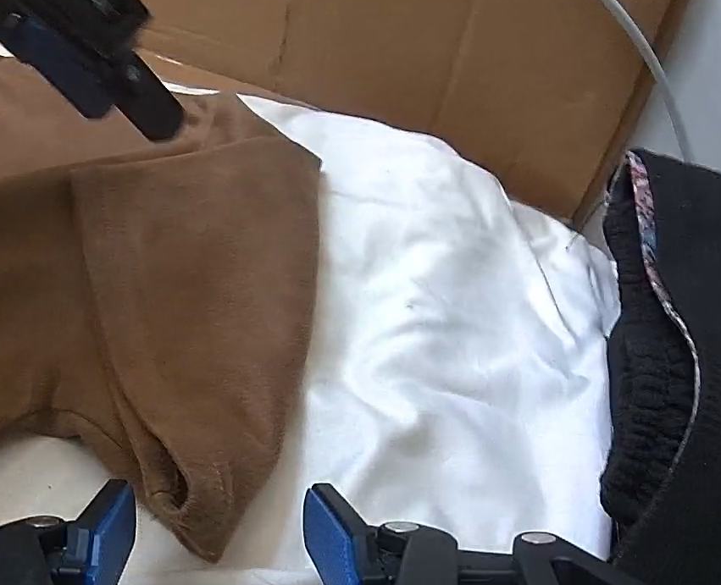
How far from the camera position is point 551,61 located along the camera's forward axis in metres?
0.366

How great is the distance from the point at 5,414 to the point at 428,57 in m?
0.336

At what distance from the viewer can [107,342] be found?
21.1 cm

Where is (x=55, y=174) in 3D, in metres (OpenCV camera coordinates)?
(-0.139, -0.057, 0.265)

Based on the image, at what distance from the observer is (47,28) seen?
0.158m

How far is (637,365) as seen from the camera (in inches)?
7.52

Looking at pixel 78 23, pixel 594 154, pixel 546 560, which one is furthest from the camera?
pixel 594 154

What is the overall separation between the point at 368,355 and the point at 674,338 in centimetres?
12.5

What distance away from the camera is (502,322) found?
302mm

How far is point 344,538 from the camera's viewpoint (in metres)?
0.102

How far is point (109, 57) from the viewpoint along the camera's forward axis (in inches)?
6.92

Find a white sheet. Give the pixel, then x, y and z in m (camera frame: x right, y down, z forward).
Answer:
(440, 298), at (0.038, 0.002, 0.297)

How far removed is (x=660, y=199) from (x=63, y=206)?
256 mm

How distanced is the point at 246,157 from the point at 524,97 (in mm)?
191

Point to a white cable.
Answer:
(631,30)

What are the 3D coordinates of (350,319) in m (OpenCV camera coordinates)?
(-0.004, 0.012, 0.274)

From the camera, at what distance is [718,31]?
318 millimetres

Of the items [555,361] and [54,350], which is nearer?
[54,350]

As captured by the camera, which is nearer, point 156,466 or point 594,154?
point 156,466
